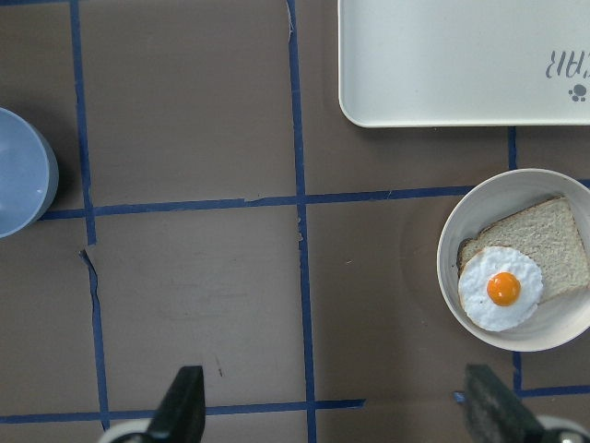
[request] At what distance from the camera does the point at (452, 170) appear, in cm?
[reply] 48.4 cm
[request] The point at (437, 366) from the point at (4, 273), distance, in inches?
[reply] 20.1 in
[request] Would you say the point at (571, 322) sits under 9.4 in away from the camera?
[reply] no
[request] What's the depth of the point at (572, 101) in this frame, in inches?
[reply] 18.9 in
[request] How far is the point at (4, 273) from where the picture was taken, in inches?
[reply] 19.3 in
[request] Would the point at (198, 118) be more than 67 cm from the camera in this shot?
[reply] no
